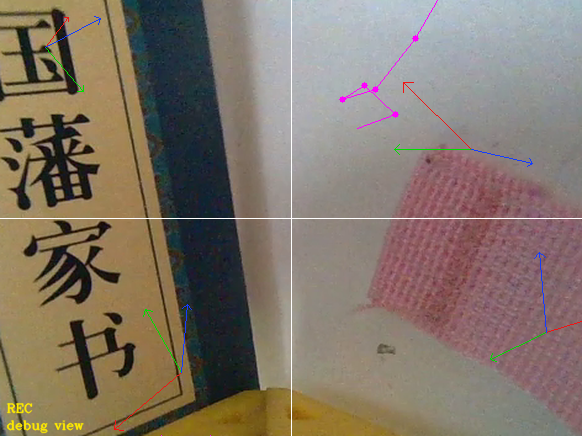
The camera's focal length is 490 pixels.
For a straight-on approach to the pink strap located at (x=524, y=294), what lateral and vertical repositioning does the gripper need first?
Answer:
right: 35 mm; up: 36 mm
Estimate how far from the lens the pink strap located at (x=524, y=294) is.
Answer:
66 mm
